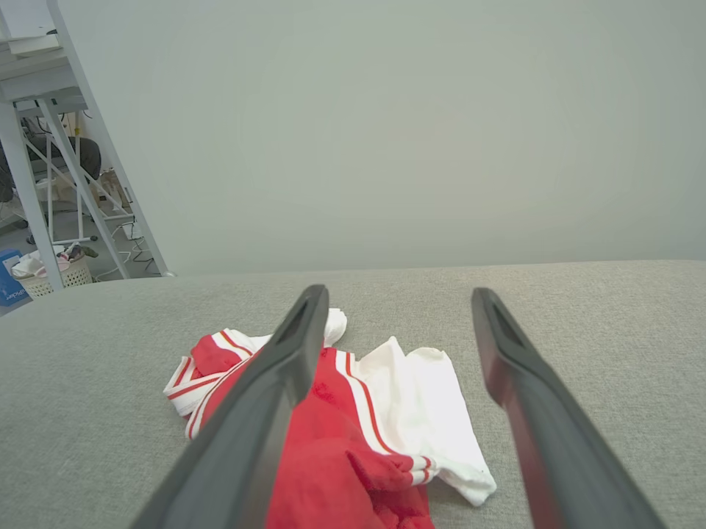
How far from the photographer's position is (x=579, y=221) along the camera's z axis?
59.0 centimetres

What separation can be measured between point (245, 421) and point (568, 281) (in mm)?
427

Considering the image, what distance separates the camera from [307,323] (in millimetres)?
97

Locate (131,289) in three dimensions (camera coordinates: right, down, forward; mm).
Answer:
(-336, 39, 579)

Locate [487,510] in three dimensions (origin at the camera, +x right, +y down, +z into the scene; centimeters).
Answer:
(7.6, 14.0, 19.7)

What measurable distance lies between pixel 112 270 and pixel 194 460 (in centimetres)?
198.1

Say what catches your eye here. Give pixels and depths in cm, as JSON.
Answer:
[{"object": "garment", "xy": [359, 411], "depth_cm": 23.5}]

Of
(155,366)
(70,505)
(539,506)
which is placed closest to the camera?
(539,506)

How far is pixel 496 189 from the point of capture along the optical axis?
60.7cm

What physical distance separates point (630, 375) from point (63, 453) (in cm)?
44.5

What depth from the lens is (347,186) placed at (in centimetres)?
68.7

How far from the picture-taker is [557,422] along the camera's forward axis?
0.063 meters

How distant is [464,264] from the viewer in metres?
0.686

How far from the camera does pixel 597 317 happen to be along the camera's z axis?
32.7 centimetres

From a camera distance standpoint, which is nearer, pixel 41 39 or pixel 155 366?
pixel 155 366

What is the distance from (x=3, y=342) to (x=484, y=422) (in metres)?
0.588

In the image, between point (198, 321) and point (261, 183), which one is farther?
point (261, 183)

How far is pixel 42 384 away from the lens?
14.88 inches
